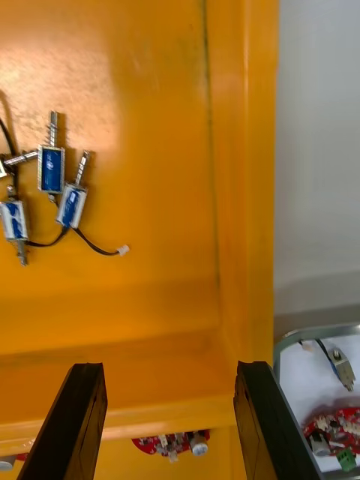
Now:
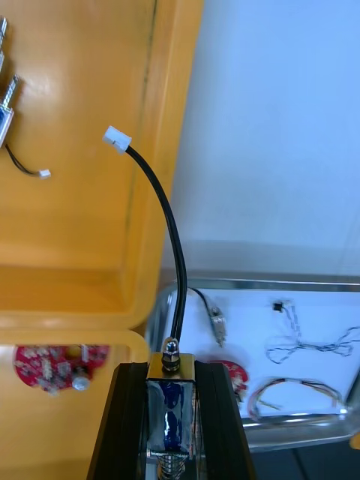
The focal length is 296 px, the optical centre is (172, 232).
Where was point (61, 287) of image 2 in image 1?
[164, 365]
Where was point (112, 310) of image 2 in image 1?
[225, 390]
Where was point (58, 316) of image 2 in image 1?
[170, 407]
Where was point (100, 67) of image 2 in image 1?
[157, 125]
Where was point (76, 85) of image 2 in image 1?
[136, 151]
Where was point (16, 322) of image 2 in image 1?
[129, 419]
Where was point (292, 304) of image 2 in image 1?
out of view
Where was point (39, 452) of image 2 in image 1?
out of view
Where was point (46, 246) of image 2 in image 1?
[138, 319]
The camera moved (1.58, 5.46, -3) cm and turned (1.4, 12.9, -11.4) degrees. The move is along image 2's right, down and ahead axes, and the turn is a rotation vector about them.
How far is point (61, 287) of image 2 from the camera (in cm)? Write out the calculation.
Same point in image 1: (164, 365)
Lens distortion: small
Corrected for the turn = (164, 365) rotated by (-1.4, -12.9, 11.4) degrees = (67, 368)
Parallax in y = 368 - 287 = 81 px
Pixels from centre = 368 - 232 = 136 px
Depth = (focal length * move down - pixels from centre * move ahead) / parallax = (296 * 5.46 - 136 * (-3)) / 81 = (1616.16 - (-408)) / 81 = 2024.16 / 81 = 25.0 cm
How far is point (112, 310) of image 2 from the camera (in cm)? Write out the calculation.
Same point in image 1: (225, 390)
Lens distortion: small
Corrected for the turn = (225, 390) rotated by (-1.4, -12.9, 11.4) degrees = (125, 400)
Parallax in y = 400 - 310 = 90 px
Pixels from centre = 400 - 232 = 168 px
Depth = (focal length * move down - pixels from centre * move ahead) / parallax = (296 * 5.46 - 168 * (-3)) / 90 = (1616.16 - (-504)) / 90 = 2120.16 / 90 = 23.6 cm
